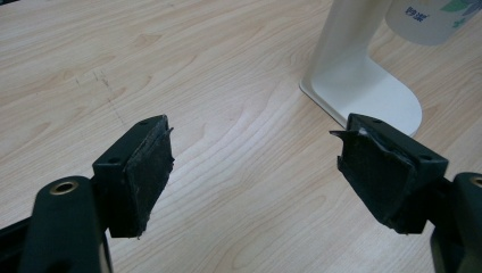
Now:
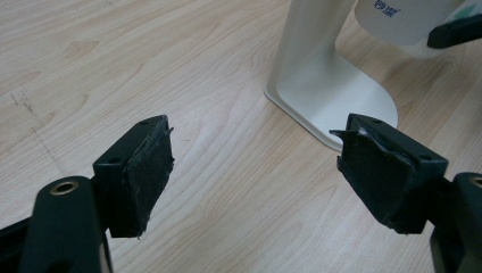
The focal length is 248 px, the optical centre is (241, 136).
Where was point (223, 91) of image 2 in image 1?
[263, 82]
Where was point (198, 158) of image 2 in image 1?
[239, 134]
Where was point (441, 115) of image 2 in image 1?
[467, 119]
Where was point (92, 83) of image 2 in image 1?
[155, 67]
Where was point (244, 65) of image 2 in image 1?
[283, 62]
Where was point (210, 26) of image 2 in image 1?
[255, 28]
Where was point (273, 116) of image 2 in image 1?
[306, 106]
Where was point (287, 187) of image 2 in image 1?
[314, 165]
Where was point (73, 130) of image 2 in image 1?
[139, 102]
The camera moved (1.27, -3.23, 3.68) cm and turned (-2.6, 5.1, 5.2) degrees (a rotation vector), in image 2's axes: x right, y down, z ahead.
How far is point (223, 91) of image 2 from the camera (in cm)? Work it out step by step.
Match in image 1: (263, 82)
Lens distortion: small
Without the rotation = (263, 82) rotated by (2.6, -5.1, -5.2) degrees = (235, 69)
Shift in y = 69 - 91 = -22 px
Pixels from centre = 69 - 136 = -67 px
Depth = (focal length * move down - pixels from centre * move ahead) / shift = (248 * (-3.23) - (-67) * 3.68) / (-22) = (-801.04 - (-246.56)) / (-22) = -554.48 / (-22) = 25.2 cm
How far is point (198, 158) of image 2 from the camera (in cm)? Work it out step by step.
Match in image 1: (239, 134)
Lens distortion: small
Without the rotation = (239, 134) rotated by (2.6, -5.1, -5.2) degrees = (216, 124)
Shift in y = 124 - 158 = -34 px
Pixels from centre = 124 - 136 = -12 px
Depth = (focal length * move down - pixels from centre * move ahead) / shift = (248 * (-3.23) - (-12) * 3.68) / (-34) = (-801.04 - (-44.16)) / (-34) = -756.88 / (-34) = 22.3 cm
